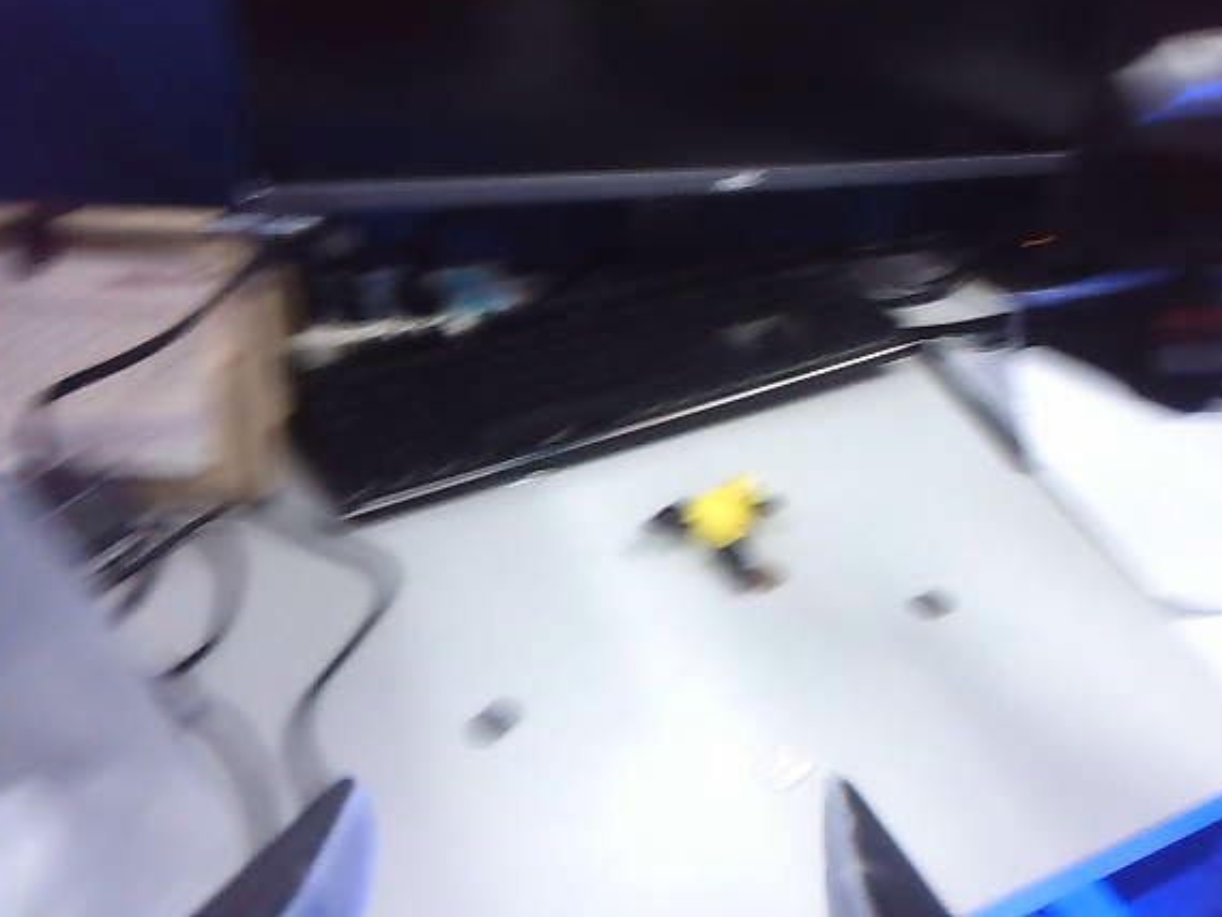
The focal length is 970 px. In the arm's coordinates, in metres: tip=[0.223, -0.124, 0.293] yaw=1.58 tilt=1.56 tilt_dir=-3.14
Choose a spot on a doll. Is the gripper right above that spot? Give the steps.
Doll: at (722, 512)
Where the gripper would land: below the image
Error right in the image: about 0.041 m
Error up in the image: about 0.380 m
Image right, in the arm's axes = (cos(yaw), sin(yaw)) = (cos(1.58), sin(1.58)) = (-0.009, 1.000)
Image up, in the arm's axes = (-sin(yaw), cos(yaw)) = (-1.000, -0.009)
Move = error right * image right + error up * image up = 0.041 * (-0.009, 1.000) + 0.380 * (-1.000, -0.009) = (-0.380, 0.038) m
Goal = tip + move = (0.223, -0.124) + (-0.380, 0.038) = (-0.157, -0.086) m
Length of the move = sqrt((-0.380)^2 + 0.038^2) = 0.382 m
Lined up (within 0.02 m)? 0.382 >= 0.02, so no
